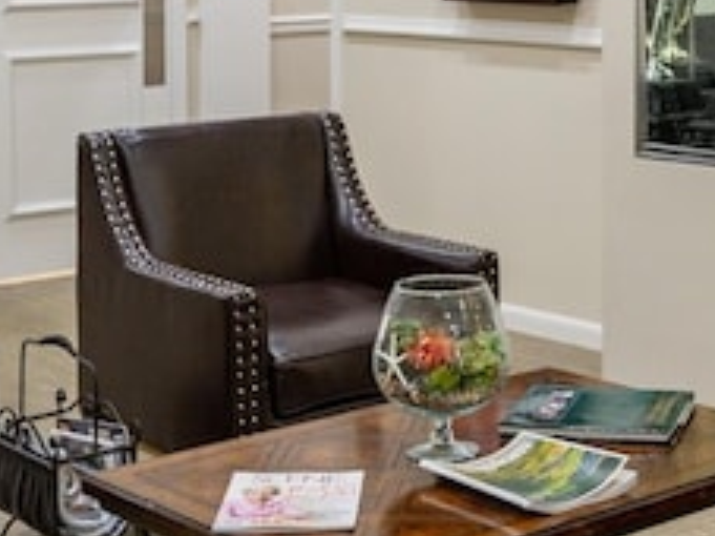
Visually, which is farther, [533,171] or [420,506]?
[533,171]

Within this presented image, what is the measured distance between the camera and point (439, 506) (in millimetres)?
2870

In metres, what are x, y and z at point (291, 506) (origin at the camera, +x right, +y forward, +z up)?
(-0.10, 2.88, -0.36)

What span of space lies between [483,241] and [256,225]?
1.87m

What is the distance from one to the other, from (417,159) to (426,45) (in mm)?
419

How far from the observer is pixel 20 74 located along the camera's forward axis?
7.25 m

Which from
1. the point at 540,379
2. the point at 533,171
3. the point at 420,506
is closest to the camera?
the point at 420,506

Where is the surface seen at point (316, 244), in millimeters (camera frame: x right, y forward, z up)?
(-106, 4919, 63)

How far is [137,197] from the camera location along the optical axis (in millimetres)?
4664

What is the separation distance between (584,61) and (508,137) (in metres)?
0.47

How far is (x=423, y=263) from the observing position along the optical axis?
183 inches

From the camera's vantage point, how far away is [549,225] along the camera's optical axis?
6.27 metres

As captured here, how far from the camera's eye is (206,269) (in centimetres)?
471

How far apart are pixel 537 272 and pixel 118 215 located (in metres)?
2.11

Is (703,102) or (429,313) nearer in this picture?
(429,313)

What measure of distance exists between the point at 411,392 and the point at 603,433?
42cm

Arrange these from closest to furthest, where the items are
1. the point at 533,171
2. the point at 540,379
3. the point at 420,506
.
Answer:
1. the point at 420,506
2. the point at 540,379
3. the point at 533,171

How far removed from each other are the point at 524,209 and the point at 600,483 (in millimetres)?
3509

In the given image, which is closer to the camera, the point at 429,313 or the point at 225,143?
the point at 429,313

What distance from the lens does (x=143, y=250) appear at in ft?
15.0

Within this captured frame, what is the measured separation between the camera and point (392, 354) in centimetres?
293

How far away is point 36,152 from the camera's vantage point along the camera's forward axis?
289 inches

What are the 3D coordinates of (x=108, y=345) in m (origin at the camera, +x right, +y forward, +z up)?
(-0.61, 4.67, -0.19)
